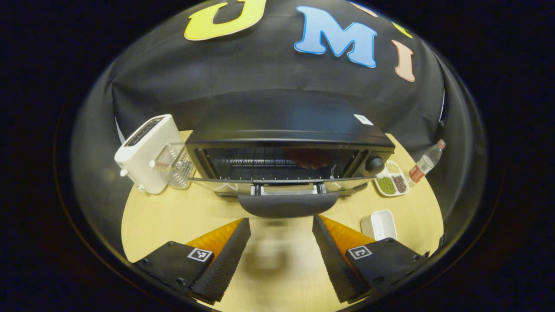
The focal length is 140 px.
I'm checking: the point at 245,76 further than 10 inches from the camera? Yes
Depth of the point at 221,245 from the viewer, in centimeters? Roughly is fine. The depth is 8 centimeters.
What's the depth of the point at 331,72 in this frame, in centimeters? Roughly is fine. Depth: 41 centimeters.
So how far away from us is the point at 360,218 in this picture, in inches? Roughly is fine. About 10 inches from the camera.
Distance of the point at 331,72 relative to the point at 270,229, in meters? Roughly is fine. It comes to 0.61 meters.
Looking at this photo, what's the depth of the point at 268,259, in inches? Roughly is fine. The camera is 7 inches from the point at 268,259.
